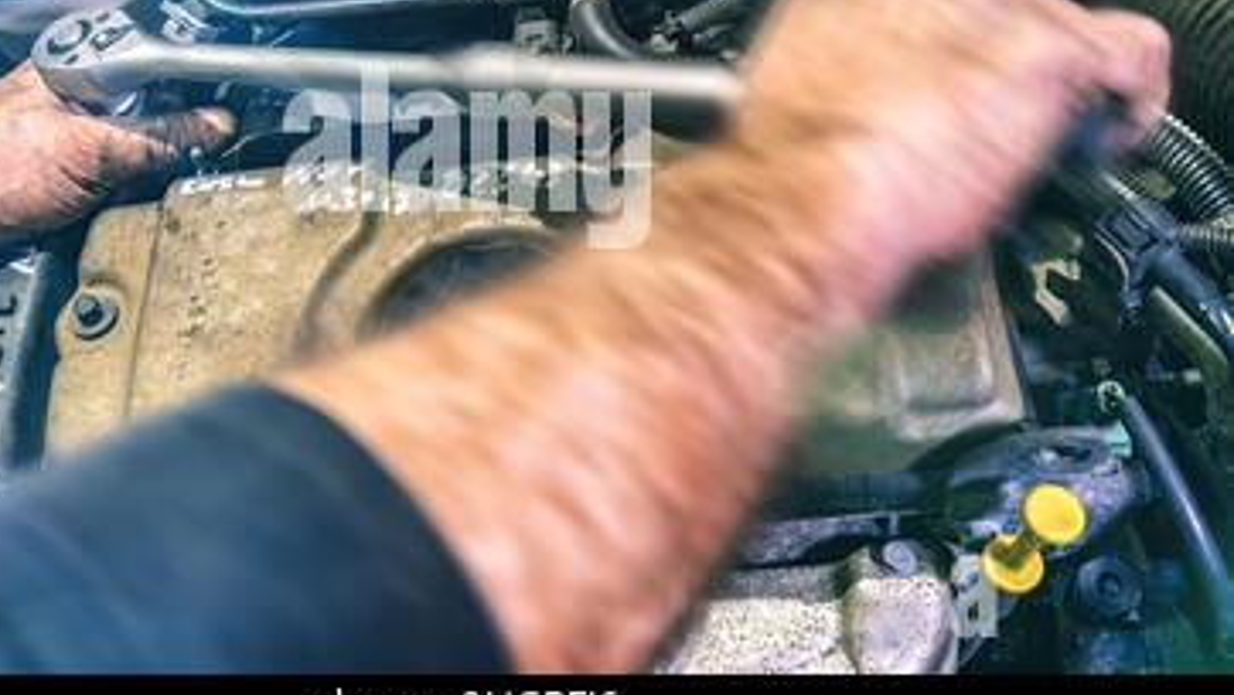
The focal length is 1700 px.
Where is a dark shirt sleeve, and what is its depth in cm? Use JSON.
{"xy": [172, 563], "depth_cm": 50.9}
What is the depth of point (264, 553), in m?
0.51
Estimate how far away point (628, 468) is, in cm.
54.6
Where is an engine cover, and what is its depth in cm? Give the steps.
Pixel: (417, 260)
Endpoints: (83, 281), (1017, 383)
Apparent size = √((1017 - 83)² + (383 - 281)²) = 940 px
Actual size ≈ 45.3 cm
Distance = focal length · actual size / apparent size = 1700 · 45.3 / 940 = 81.9 cm
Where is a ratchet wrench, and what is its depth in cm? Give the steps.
Pixel: (461, 73)
Endpoints: (32, 52), (741, 86)
Apparent size = √((741 - 32)² + (86 - 52)²) = 710 px
Actual size ≈ 34.8 cm
Distance = focal length · actual size / apparent size = 1700 · 34.8 / 710 = 83.3 cm
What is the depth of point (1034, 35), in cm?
62.9
